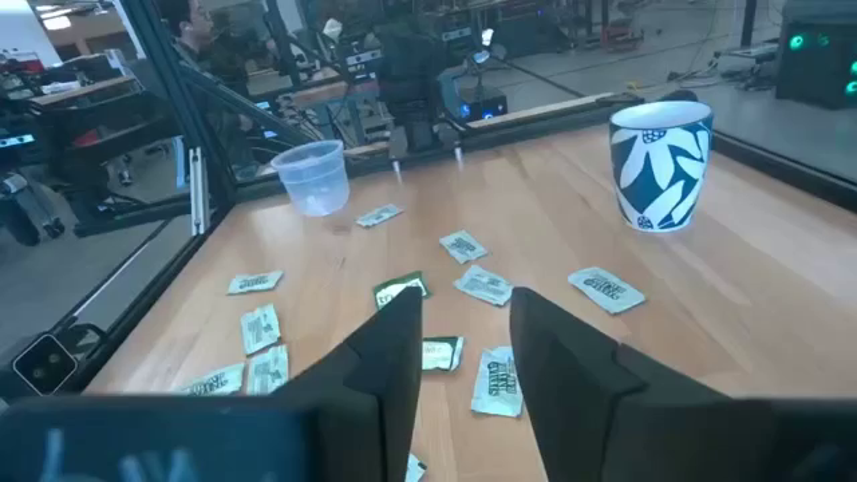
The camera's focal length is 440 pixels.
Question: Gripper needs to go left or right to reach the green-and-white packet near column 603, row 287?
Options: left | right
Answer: right

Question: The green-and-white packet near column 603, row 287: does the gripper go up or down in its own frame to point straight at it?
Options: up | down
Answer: down

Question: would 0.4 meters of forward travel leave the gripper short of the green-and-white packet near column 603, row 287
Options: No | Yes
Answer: No

